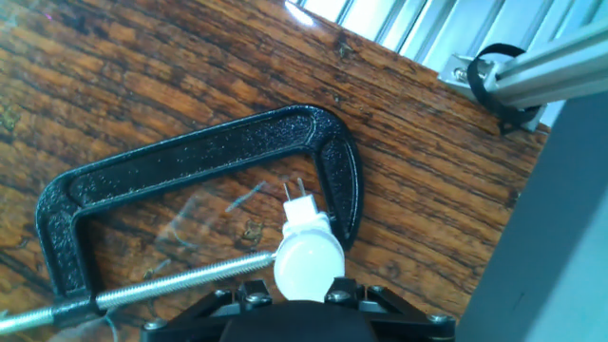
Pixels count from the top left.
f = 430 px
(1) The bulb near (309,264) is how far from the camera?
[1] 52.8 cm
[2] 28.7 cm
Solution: [2] 28.7 cm
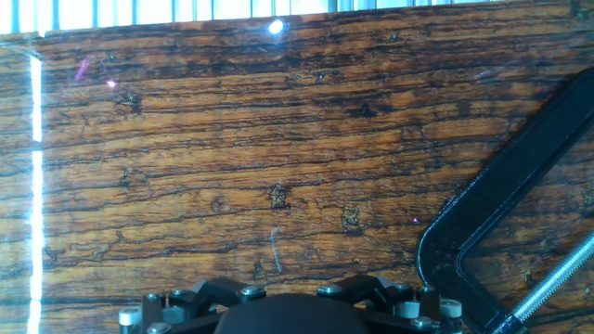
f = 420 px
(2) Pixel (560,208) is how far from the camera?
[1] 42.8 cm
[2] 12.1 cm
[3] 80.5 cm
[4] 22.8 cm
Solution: [1] 42.8 cm
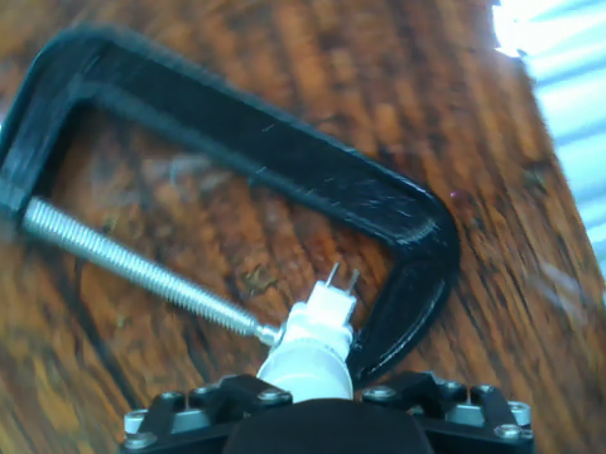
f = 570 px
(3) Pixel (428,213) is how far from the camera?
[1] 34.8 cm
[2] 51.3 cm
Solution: [1] 34.8 cm
